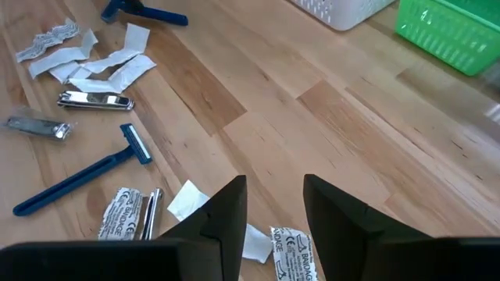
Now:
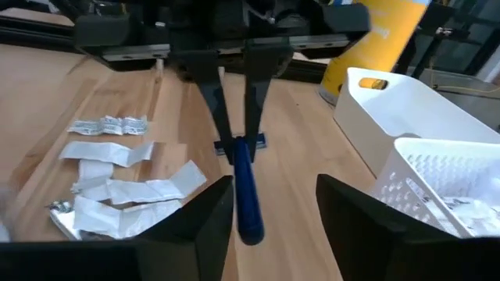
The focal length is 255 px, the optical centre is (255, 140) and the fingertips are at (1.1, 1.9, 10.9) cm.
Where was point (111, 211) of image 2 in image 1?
[100, 82]
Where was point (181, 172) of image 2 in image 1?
[128, 38]
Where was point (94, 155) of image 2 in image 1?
[56, 62]
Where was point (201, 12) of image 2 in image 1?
out of view
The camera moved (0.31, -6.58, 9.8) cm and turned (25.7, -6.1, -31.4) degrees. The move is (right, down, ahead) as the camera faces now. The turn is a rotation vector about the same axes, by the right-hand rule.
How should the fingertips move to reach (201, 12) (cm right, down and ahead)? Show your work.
In image 1: out of view, so can't triangulate
Estimated depth ≈ 15.7 cm
Right of the camera = (x - centre x) * depth / focal length = (201 - 255) * 15.7 / 255 = -3.3 cm
Down from the camera = (y - centre y) * depth / focal length = (12 - 140) * 15.7 / 255 = -7.9 cm
Offset = (right, down, depth) - fingertips = (-3.3, -7.9, 15.7) - (1.1, 1.9, 10.9) = (-4.4, -9.8, 4.8) cm
Is that point where the fingertips would close? no
